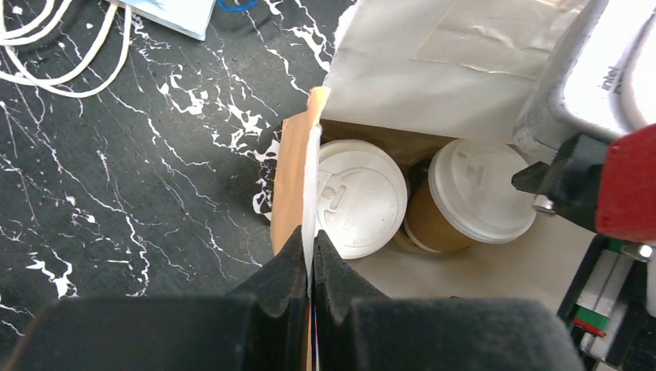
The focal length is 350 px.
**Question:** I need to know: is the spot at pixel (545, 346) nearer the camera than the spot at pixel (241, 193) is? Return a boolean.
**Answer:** true

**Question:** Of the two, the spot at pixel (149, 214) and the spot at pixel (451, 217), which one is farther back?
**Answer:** the spot at pixel (149, 214)

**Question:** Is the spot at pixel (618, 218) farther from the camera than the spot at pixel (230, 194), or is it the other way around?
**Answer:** the spot at pixel (230, 194)

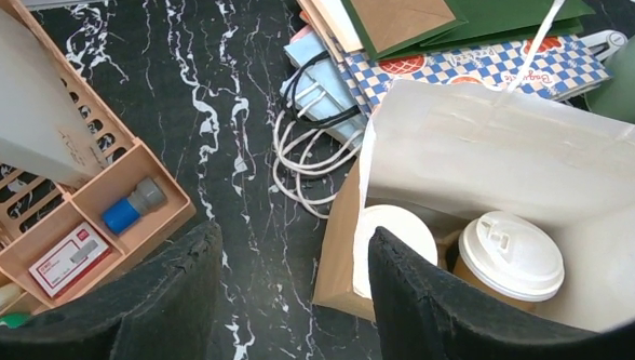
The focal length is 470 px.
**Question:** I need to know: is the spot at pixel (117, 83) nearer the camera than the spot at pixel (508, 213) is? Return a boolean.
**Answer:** false

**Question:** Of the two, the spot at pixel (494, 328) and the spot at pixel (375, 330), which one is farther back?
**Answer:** the spot at pixel (375, 330)

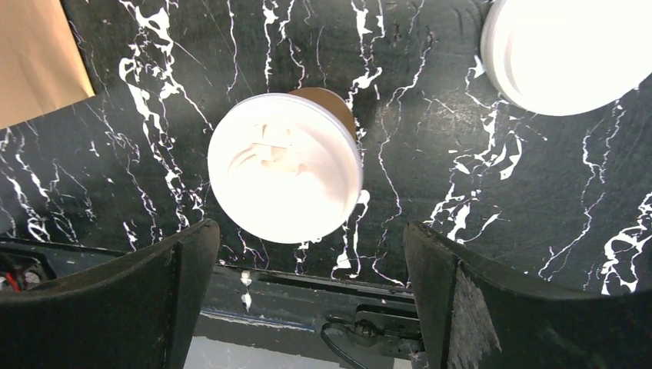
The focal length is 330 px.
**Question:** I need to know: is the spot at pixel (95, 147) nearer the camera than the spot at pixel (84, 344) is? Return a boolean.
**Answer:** false

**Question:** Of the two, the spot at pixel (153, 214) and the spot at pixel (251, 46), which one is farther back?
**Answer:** the spot at pixel (153, 214)

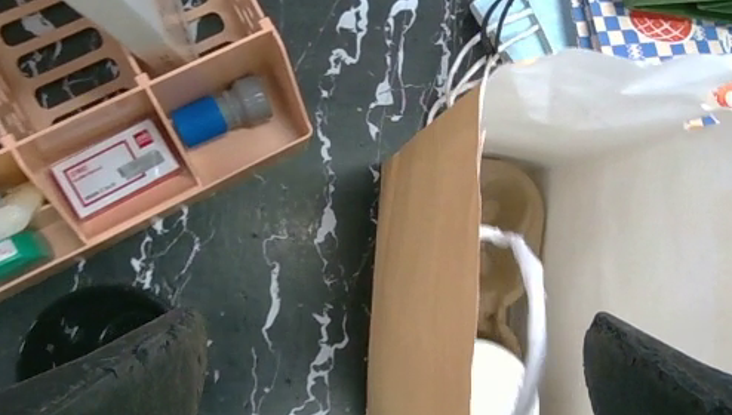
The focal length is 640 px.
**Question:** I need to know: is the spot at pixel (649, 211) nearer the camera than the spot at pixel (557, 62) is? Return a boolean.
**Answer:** false

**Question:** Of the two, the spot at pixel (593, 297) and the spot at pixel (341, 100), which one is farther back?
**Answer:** the spot at pixel (341, 100)

